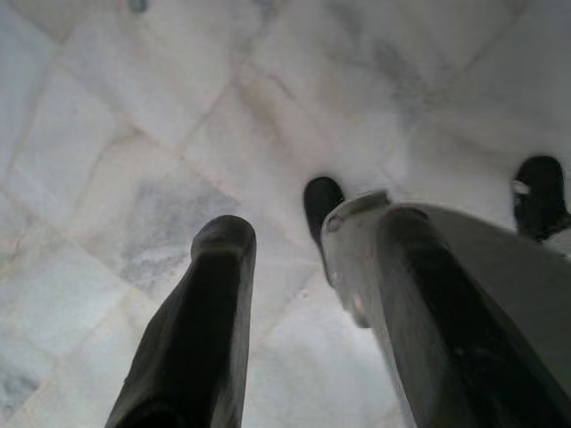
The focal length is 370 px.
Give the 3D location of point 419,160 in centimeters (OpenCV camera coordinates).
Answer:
(20.6, -8.4, 57.1)

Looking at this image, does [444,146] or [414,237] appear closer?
[414,237]

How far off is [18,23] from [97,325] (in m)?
0.52

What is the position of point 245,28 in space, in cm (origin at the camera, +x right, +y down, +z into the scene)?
(-6.6, -28.6, 56.2)

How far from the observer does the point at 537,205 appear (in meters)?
0.56

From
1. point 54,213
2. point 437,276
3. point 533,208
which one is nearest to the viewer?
point 437,276

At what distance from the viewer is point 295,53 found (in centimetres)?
56.2

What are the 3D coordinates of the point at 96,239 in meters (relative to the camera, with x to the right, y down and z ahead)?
(-0.333, 0.046, 0.629)

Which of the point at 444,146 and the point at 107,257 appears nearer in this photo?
the point at 444,146

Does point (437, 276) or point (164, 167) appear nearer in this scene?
point (437, 276)

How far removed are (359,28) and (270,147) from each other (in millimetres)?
225

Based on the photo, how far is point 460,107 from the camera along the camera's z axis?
0.56 metres

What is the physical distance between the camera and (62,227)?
632 millimetres

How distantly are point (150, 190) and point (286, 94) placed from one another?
0.28 m

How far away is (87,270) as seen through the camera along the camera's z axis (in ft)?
2.10

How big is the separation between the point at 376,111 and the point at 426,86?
0.08m

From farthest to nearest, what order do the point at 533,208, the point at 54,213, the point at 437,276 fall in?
1. the point at 54,213
2. the point at 533,208
3. the point at 437,276

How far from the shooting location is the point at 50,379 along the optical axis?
2.213 ft

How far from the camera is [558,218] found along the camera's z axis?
562mm

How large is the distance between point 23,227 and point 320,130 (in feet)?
1.79

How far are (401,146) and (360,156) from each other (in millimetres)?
64

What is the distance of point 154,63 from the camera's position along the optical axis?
57.9 cm

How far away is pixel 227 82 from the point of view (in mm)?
575
